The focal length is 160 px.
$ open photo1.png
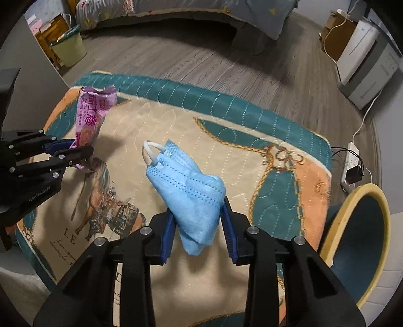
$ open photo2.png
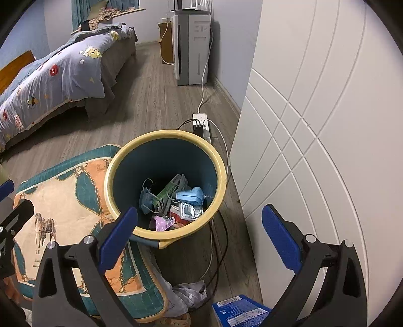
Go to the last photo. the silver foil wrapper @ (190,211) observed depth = 42 centimetres
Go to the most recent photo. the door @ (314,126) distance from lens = 18 centimetres
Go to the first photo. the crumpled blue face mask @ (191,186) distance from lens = 10 centimetres
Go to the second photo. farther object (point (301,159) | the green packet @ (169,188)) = The green packet @ (169,188)
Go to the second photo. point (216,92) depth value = 101 centimetres
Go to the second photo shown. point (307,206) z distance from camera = 21 centimetres
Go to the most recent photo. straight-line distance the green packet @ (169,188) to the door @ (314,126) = 40 centimetres
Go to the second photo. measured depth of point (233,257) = 44 centimetres
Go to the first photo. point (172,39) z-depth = 64 centimetres
